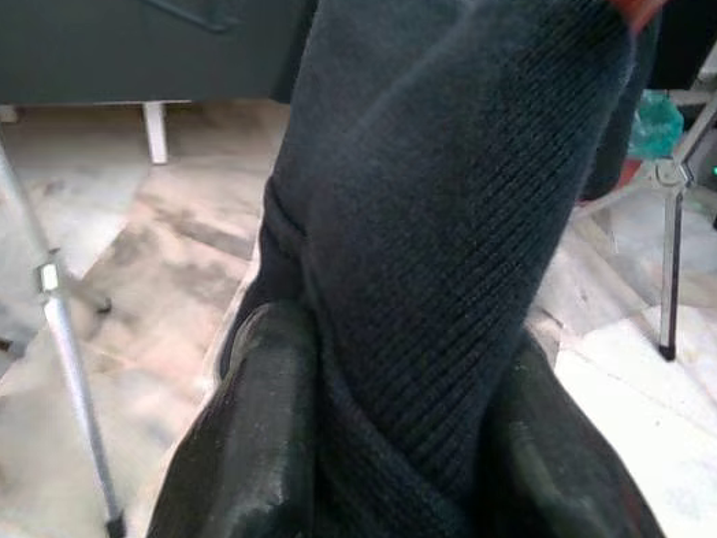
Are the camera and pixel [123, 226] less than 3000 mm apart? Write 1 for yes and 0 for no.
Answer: 1
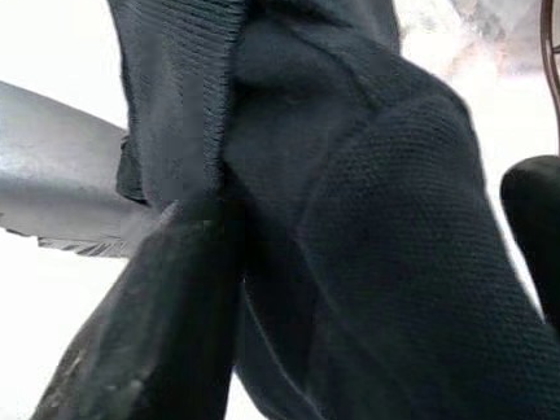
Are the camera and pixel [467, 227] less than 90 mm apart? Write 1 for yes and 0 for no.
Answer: 1
